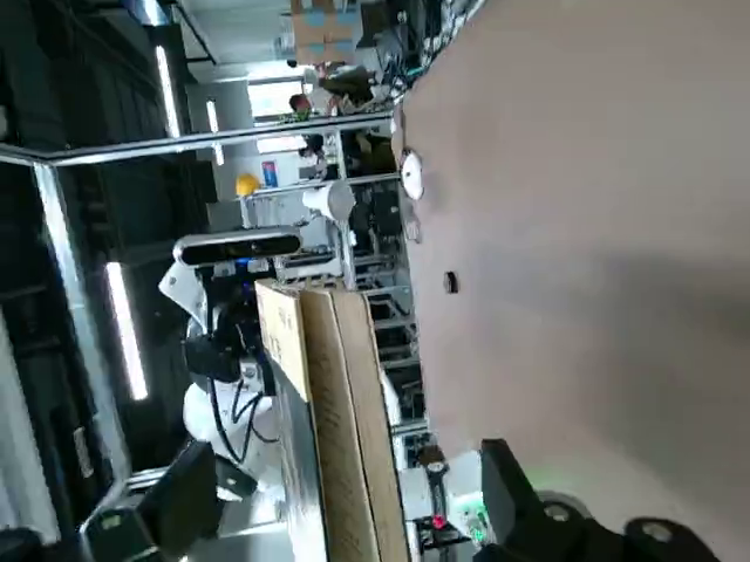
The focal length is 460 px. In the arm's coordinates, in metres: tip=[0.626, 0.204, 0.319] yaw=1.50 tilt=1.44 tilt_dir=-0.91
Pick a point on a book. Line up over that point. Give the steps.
Book: pixel (325, 410)
Where the gripper would land: right of the picture
Gap right in the picture ≈ -0.049 m
Gap up in the picture ≈ -0.071 m
Picture right, in the arm's axes = (cos(yaw), sin(yaw)) = (cos(1.50), sin(1.50)) = (0.071, 0.997)
Picture up, in the arm's axes = (-sin(yaw), cos(yaw)) = (-0.997, 0.071)
Move = gap right * picture right + gap up * picture up = -0.049 * (0.071, 0.997) + (-0.071) * (-0.997, 0.071) = (0.067, -0.054) m
New position = tip + move = (0.626, 0.204) + (0.067, -0.054) = (0.693, 0.150) m
Distance to move = sqrt(0.067^2 + (-0.054)^2) = 0.086 m
Lined up before the move (within 0.02 m)? 0.086 >= 0.02, so no
